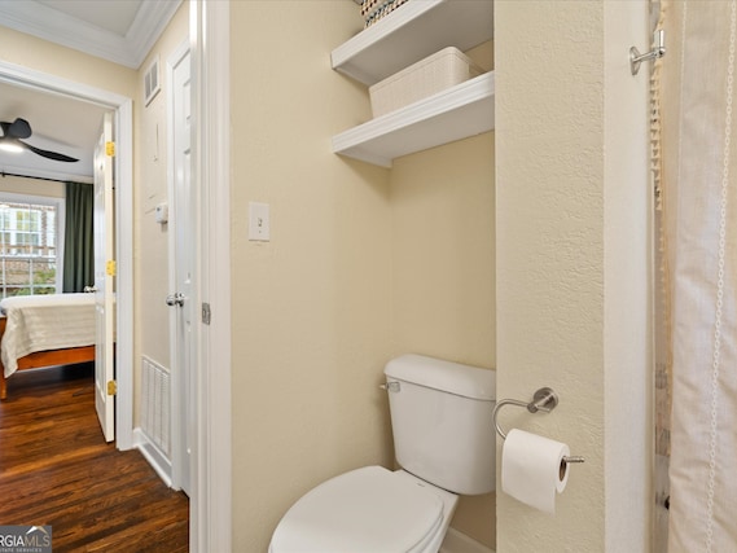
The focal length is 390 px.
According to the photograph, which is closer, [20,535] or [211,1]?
[211,1]

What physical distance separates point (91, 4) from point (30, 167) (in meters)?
3.68

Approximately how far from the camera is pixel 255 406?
3.81 feet

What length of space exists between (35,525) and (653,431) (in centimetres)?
228

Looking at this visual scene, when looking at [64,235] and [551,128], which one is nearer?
[551,128]

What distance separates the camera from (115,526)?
1.63 meters

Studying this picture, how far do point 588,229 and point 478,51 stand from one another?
86 centimetres

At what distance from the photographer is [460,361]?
1318 mm

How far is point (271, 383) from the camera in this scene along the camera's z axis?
119cm

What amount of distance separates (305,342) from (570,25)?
107 cm

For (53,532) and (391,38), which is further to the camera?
(53,532)

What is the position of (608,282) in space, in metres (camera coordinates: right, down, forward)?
(0.45, 0.01, 0.71)

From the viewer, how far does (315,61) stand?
51.6 inches

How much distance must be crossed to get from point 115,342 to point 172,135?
4.30 ft

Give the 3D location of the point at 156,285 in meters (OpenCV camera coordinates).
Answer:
(-1.12, 0.05, 2.09)

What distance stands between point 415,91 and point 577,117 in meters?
0.54

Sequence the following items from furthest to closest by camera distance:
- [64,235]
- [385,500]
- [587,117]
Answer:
[64,235] > [385,500] > [587,117]

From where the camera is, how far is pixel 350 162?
1.40 meters

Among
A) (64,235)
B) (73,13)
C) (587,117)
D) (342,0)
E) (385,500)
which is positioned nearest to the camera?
(587,117)

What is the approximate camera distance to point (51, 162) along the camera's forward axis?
4.49 m

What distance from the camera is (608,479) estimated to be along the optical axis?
714 millimetres

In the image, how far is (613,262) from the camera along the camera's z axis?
731 mm

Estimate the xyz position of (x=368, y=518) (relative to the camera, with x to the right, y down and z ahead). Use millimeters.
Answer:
(1, 624, 992)
